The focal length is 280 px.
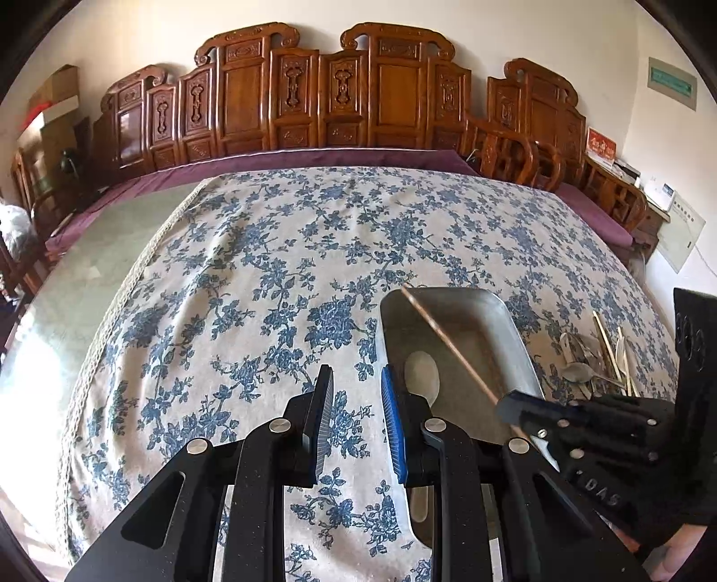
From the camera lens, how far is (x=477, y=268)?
1.163 feet

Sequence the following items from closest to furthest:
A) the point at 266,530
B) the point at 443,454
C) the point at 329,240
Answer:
1. the point at 266,530
2. the point at 443,454
3. the point at 329,240

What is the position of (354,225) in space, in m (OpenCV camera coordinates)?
(-0.006, -0.121, 0.408)

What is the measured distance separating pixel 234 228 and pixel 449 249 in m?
0.329

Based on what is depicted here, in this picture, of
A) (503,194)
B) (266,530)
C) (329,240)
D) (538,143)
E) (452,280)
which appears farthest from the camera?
(538,143)

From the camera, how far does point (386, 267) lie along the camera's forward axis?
1.135 feet

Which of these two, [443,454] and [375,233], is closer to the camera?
[443,454]

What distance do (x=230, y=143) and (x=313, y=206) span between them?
3.229ft

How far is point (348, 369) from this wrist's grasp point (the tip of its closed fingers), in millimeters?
119

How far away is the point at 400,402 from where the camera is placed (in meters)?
0.093

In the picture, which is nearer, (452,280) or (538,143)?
(452,280)

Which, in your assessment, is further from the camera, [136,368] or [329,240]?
[329,240]

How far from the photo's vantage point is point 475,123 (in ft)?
3.070

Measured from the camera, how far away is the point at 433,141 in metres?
1.088

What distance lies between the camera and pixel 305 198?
473 mm

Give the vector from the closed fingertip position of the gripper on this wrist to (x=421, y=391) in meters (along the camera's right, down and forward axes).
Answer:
(0.053, 0.038, 0.088)

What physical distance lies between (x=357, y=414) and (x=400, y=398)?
0.135 metres

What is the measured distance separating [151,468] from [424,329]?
29.9 centimetres

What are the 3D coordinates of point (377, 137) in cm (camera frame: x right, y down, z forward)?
(8.7, -75.5, 107.6)

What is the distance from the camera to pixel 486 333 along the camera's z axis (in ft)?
0.862

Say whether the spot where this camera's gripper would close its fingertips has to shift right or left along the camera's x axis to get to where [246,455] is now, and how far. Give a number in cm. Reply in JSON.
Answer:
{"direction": "left", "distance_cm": 3.0}

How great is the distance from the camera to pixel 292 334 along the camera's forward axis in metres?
0.268

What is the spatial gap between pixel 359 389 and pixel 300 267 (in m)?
0.176

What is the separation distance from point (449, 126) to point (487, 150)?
0.287 meters

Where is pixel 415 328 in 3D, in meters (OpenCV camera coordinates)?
(0.058, 0.024, 0.274)

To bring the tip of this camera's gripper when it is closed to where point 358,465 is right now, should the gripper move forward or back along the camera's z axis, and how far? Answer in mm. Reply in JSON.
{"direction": "forward", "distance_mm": 57}

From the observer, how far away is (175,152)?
1009 mm
